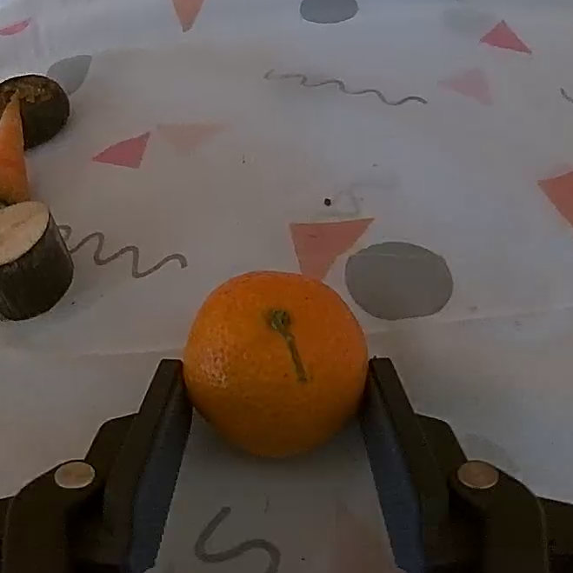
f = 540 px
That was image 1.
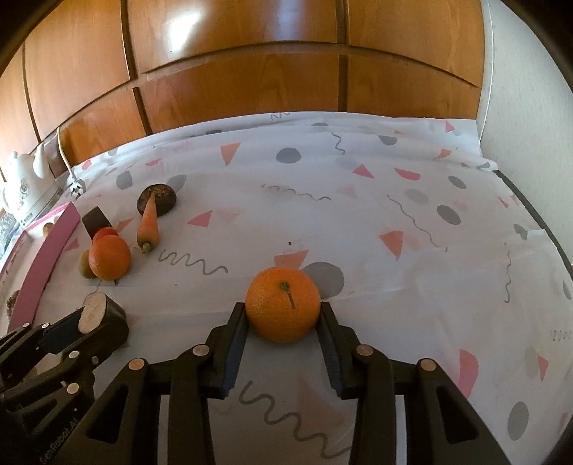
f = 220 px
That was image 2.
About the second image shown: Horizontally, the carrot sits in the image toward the left.
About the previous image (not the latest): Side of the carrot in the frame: left.
